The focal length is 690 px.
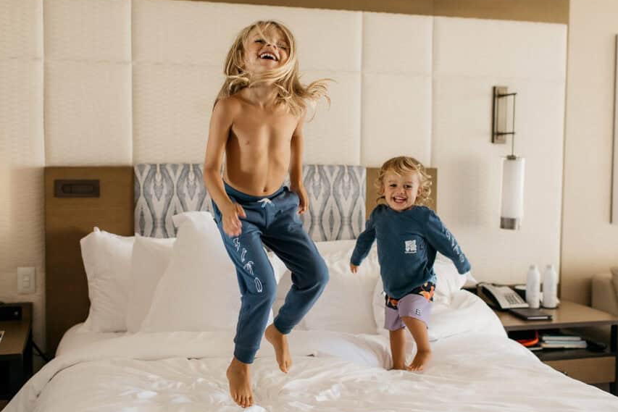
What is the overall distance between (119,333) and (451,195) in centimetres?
186

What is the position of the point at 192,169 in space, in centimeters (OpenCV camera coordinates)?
(-56, -17, 327)

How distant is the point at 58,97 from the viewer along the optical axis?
125 inches

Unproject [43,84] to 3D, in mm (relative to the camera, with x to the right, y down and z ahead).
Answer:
(-1224, -562, 3172)

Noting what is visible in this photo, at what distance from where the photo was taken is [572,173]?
13.0 feet

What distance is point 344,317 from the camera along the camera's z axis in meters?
2.94

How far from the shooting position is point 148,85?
10.8ft

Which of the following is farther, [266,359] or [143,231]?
[143,231]

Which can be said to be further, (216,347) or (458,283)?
(458,283)

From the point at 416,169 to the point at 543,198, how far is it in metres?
1.55

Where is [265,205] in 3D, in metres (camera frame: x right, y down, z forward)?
(-0.12, 0.00, 1.95)

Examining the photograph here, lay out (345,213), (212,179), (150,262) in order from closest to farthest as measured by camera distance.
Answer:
(212,179) < (150,262) < (345,213)

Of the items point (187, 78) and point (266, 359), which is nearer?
point (266, 359)

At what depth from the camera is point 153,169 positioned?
3239mm

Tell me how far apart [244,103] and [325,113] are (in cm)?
160

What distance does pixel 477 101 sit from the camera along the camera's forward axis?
3720 millimetres

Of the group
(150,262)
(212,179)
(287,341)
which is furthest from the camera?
(150,262)

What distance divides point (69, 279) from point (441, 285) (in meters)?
1.72

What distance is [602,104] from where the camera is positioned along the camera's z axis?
13.0ft

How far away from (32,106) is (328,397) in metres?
1.99

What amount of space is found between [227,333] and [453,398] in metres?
0.95

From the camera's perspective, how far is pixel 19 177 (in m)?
3.16

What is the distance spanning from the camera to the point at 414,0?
3608mm
